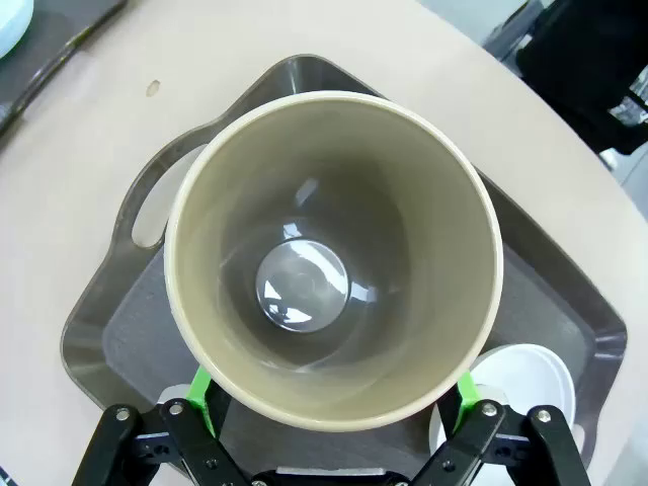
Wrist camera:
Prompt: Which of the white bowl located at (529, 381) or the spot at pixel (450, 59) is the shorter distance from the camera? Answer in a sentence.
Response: Weighing the white bowl located at (529, 381) against the spot at pixel (450, 59) for camera distance, the nearer is the white bowl located at (529, 381).

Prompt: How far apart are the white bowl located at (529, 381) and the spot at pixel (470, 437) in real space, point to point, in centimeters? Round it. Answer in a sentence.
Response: The vector from the white bowl located at (529, 381) to the spot at pixel (470, 437) has a length of 19 centimeters.

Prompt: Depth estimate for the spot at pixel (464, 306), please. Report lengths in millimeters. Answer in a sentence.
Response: In camera coordinates, the spot at pixel (464, 306) has a depth of 98 millimeters.

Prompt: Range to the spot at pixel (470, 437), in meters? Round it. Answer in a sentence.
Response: Relative to the camera, the spot at pixel (470, 437) sits at a depth of 0.08 meters.

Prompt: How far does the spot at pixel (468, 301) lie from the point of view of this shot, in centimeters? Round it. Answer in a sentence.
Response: The distance between the lens and the spot at pixel (468, 301) is 10 centimeters.

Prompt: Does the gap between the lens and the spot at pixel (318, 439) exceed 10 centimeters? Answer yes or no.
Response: yes

